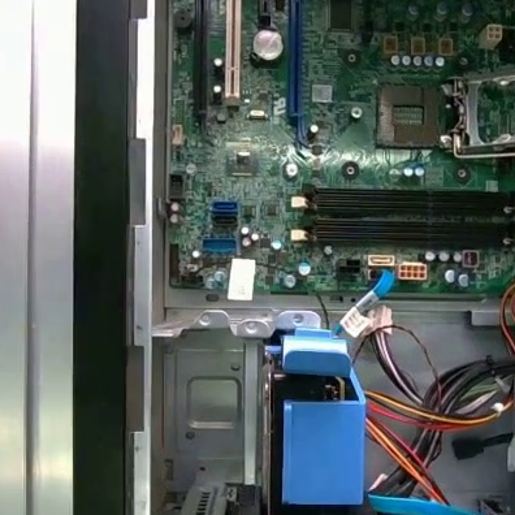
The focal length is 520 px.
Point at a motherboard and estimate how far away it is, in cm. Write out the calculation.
Location: (323, 168)
Opposite edges: (169, 142), (506, 142)
Size in the image = 506 - 169 = 337 px
Real size ≈ 21.6 cm
Depth = focal length * real size / size in the image = 520 * 21.6 / 337 = 33.3 cm
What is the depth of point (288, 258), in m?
0.339
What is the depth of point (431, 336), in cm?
35.4
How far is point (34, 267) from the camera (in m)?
0.355
